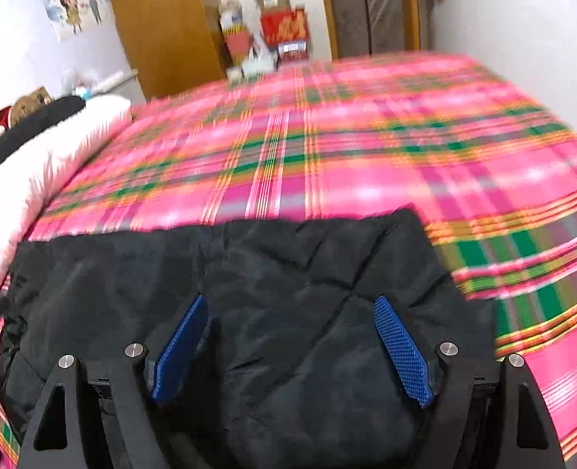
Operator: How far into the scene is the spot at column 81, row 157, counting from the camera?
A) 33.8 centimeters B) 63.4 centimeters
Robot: B) 63.4 centimeters
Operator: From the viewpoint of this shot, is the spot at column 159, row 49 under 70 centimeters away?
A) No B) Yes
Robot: A) No
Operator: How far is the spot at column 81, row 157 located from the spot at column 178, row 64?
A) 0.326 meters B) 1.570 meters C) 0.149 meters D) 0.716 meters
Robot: B) 1.570 meters
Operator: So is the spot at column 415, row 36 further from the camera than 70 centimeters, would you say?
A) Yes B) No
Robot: A) Yes
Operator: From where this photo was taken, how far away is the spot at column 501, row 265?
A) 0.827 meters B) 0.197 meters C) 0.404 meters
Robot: B) 0.197 meters
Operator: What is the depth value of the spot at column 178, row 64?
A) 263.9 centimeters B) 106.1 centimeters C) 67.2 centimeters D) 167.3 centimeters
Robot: D) 167.3 centimeters
